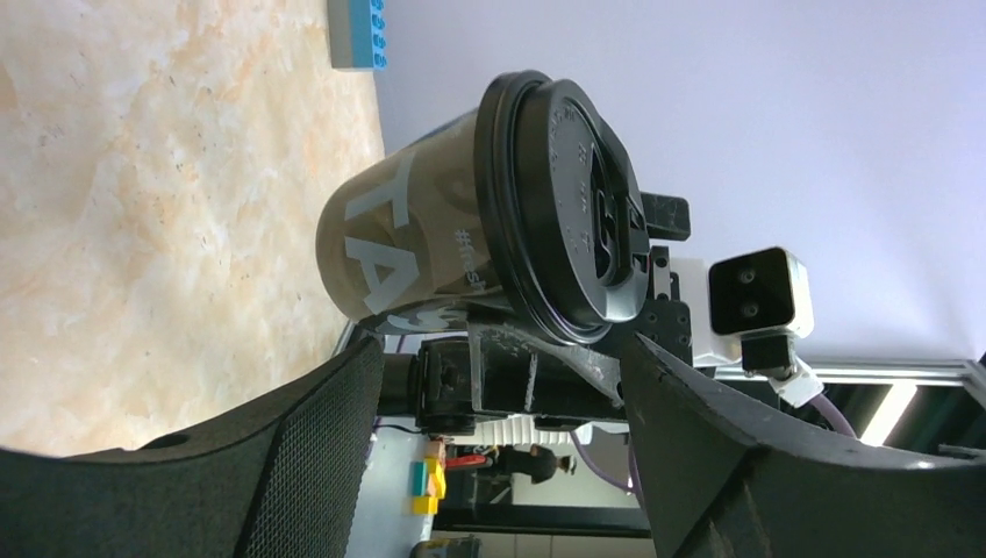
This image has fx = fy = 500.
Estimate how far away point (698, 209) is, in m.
0.701
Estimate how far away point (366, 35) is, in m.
0.439
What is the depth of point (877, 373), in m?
0.822
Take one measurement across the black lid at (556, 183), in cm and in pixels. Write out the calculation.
Physical size: about 8.2 cm
Edges: (537, 73), (585, 341)
Size in pixels = sqrt((585 - 537)^2 + (341 - 73)^2) = 272 px
